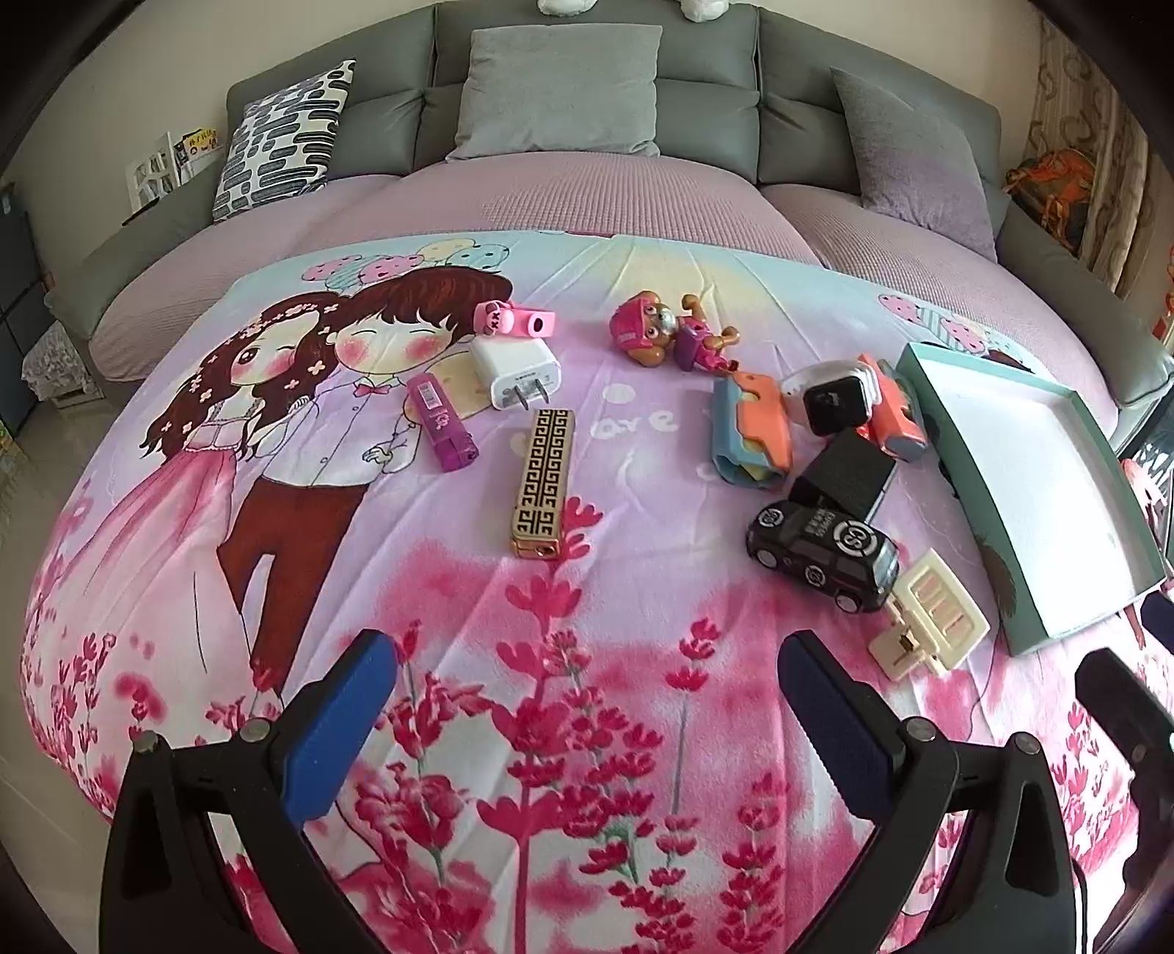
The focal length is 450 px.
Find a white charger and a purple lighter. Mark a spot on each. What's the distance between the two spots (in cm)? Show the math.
White charger: pixel (519, 369), depth ≈ 23.4 cm
Purple lighter: pixel (454, 448), depth ≈ 21.7 cm
Gap across the image ≈ 5.4 cm
Depth gap = 23.4 - 21.7 = 1.7 cm
Distance = √(gap across the image² + depth gap²) = √(5.4² + 1.7²) = 5.7 cm
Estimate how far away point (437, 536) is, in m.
0.196
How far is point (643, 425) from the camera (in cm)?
24.0
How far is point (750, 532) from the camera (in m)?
0.194
